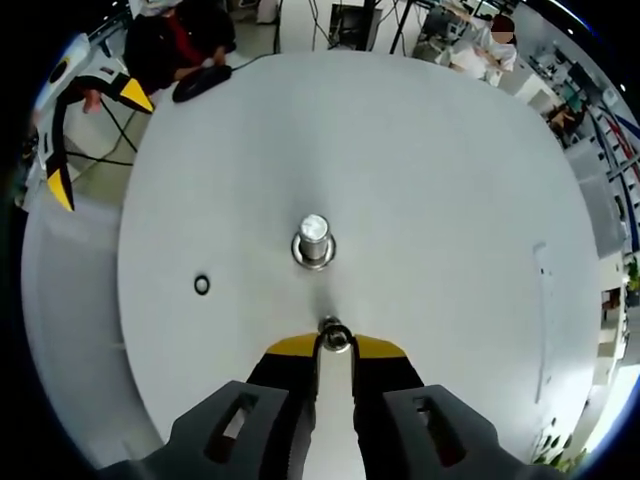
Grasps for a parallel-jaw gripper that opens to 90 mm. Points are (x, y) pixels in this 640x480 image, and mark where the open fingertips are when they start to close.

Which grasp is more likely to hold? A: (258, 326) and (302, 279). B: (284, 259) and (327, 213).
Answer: B

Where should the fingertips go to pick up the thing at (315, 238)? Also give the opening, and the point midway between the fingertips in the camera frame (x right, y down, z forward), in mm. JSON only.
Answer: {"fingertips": [[288, 242], [341, 244]], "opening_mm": 39, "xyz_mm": [-9, -1, 152]}

